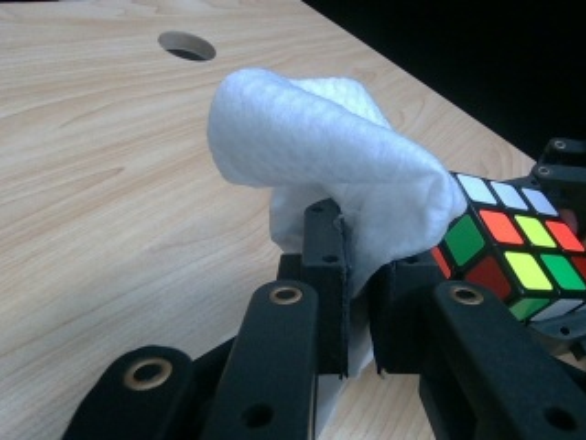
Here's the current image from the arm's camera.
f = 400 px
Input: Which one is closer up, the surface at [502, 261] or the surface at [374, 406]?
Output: the surface at [502, 261]
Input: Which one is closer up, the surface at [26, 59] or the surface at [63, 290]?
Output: the surface at [63, 290]
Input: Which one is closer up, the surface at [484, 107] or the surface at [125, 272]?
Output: the surface at [125, 272]
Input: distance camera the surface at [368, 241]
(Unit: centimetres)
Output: 9.0 cm
